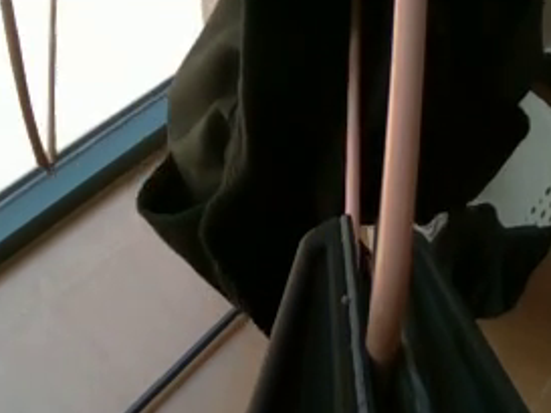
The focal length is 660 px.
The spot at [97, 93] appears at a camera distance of 145.6 centimeters.
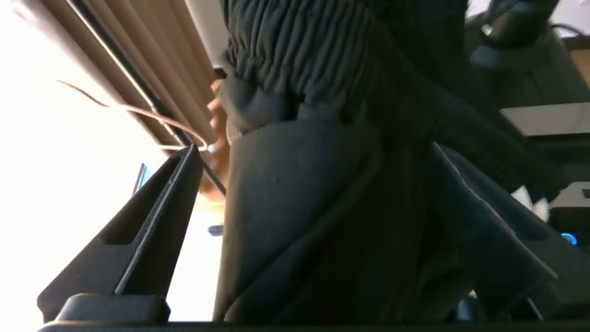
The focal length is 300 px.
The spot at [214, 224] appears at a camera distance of 135.0 centimeters.
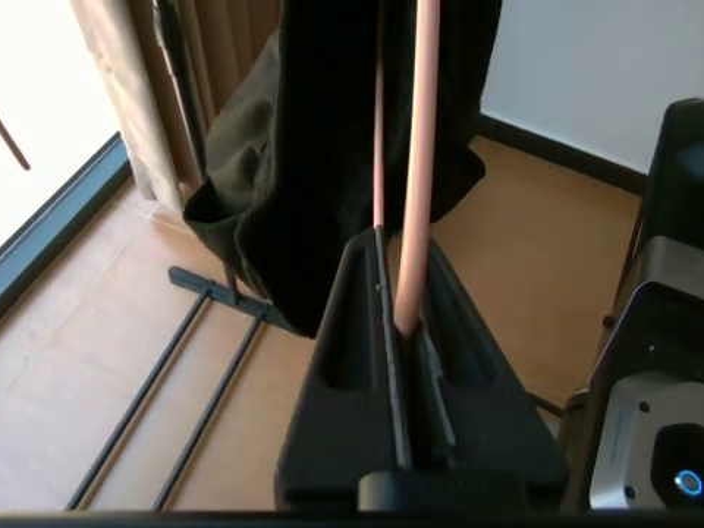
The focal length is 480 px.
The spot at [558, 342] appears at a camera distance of 128.6 centimeters.
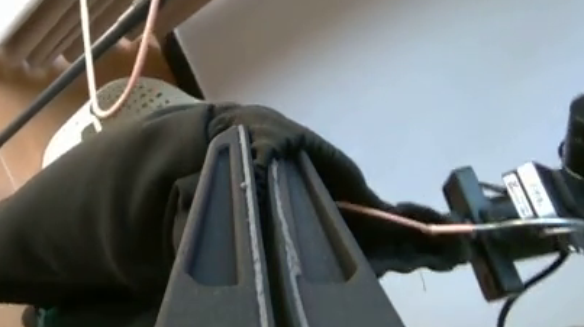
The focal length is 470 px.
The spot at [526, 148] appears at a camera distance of 140.4 centimeters.
